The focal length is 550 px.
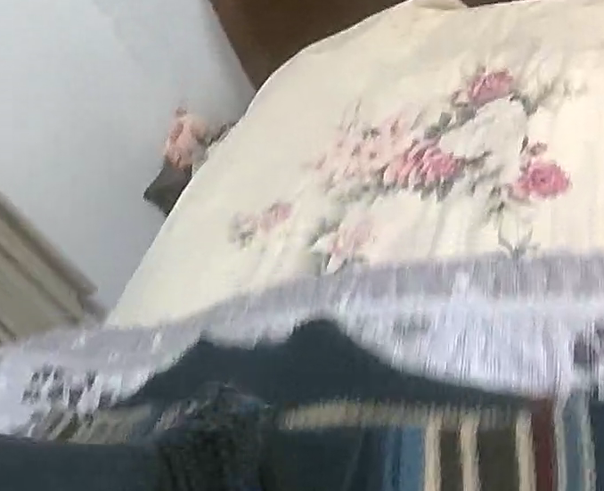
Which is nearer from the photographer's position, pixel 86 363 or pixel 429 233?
pixel 86 363

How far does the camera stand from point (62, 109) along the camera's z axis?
176.0 cm

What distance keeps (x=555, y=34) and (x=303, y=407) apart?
43.26 inches

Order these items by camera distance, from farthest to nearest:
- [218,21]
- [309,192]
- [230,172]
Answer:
[218,21] → [230,172] → [309,192]

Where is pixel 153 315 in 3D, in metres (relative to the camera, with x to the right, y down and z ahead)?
(-0.272, 0.126, 0.975)

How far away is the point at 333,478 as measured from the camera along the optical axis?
23.8 centimetres

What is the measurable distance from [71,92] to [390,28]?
1.146 meters

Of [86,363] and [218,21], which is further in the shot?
[218,21]

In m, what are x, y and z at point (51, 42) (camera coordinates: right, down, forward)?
(-0.866, -0.767, 1.734)

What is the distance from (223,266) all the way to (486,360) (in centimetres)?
72.5

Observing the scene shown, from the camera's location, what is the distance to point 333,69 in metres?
1.348

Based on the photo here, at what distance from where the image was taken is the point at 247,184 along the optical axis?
1.183 metres

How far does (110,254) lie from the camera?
6.104 feet

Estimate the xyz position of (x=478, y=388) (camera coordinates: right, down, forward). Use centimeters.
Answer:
(9.2, 7.0, 26.4)

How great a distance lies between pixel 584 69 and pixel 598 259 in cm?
77.2

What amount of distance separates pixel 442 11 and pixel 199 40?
37.20 inches

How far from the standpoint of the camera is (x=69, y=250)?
1.694 meters

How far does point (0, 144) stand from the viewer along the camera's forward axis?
1.513 m

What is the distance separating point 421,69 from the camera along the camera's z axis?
118.4 centimetres

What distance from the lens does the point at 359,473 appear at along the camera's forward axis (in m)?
0.243

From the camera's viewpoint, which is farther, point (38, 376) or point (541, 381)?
point (38, 376)

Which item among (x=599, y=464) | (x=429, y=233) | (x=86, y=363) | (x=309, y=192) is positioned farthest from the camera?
(x=309, y=192)

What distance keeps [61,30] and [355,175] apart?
139.8cm
